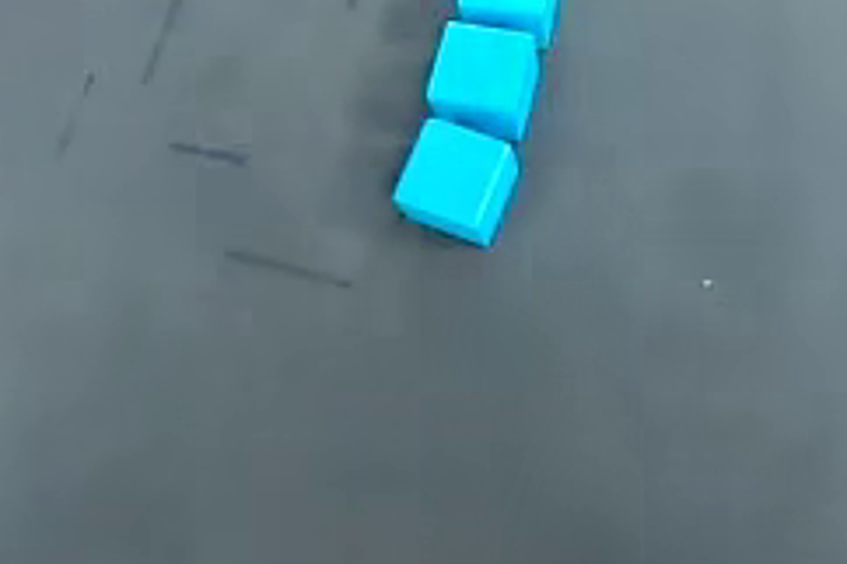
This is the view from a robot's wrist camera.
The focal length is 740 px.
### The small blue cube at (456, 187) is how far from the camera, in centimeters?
23.1 centimeters

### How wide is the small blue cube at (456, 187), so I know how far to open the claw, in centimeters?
3.5 centimeters

